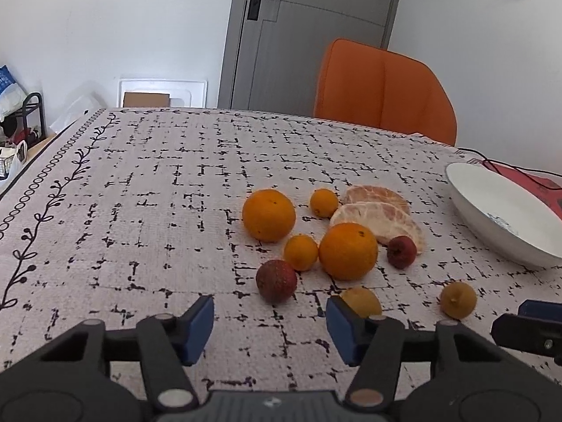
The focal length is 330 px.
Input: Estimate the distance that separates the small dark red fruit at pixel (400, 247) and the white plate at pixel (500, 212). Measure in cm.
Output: 24cm
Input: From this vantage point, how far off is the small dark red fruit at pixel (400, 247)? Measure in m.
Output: 0.24m
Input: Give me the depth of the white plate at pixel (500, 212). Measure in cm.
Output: 36cm
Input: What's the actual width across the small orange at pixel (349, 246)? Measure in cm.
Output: 4cm
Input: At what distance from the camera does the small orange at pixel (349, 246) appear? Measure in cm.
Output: 21cm
